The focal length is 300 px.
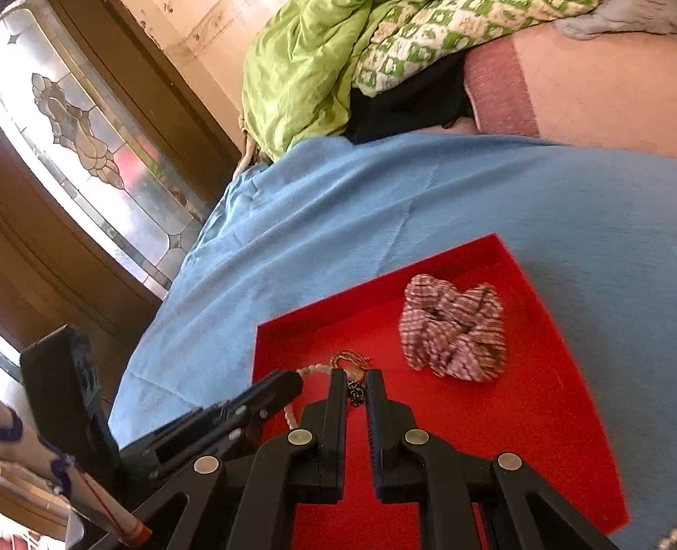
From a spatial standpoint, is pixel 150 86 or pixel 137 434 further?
pixel 150 86

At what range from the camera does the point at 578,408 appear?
131 mm

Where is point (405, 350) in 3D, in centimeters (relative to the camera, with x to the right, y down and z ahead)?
(4.9, 5.5, 21.1)

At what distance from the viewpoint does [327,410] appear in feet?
0.294

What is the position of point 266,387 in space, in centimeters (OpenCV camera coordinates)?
(-4.5, 6.8, 17.2)

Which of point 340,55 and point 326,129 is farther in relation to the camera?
point 326,129

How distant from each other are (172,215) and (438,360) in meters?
0.973

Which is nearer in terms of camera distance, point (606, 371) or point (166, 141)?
point (606, 371)

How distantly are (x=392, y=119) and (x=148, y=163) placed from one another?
0.783 m

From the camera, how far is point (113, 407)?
40.6cm

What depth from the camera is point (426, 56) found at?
1.226ft

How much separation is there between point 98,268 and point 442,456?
0.977m

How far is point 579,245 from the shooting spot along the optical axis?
8.37 inches

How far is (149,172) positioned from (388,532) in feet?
3.475

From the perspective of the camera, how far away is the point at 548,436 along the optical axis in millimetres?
138

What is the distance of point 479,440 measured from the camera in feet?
0.528

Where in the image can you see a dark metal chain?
(355, 393)

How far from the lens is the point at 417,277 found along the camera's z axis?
0.780 ft
